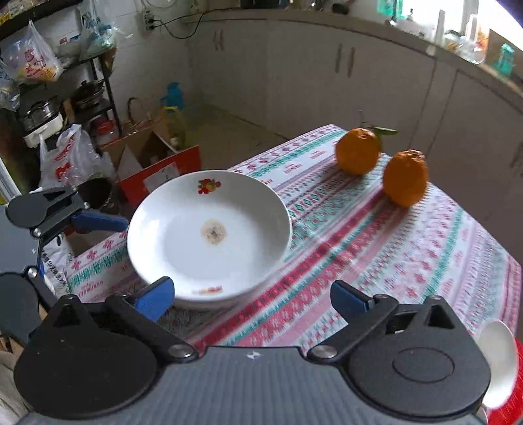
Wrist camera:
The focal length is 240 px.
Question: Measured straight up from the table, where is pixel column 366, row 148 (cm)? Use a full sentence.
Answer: Pixel column 366, row 148 is 6.1 centimetres above the table.

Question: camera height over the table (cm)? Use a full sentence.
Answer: The camera is 24.4 centimetres above the table.

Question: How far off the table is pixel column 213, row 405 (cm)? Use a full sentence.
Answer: Relative to the table, the height of pixel column 213, row 405 is 19.0 centimetres.

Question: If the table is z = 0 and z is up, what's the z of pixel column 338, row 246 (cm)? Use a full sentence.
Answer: Pixel column 338, row 246 is 0.0 centimetres above the table.

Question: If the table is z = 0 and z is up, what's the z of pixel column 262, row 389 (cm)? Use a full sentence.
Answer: Pixel column 262, row 389 is 18.8 centimetres above the table.

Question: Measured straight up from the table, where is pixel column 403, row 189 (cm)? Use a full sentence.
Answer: Pixel column 403, row 189 is 4.1 centimetres above the table.

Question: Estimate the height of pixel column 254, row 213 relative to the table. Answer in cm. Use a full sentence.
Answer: Pixel column 254, row 213 is 1.8 centimetres above the table.

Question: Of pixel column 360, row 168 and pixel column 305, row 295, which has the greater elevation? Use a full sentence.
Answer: The one that's higher is pixel column 360, row 168.

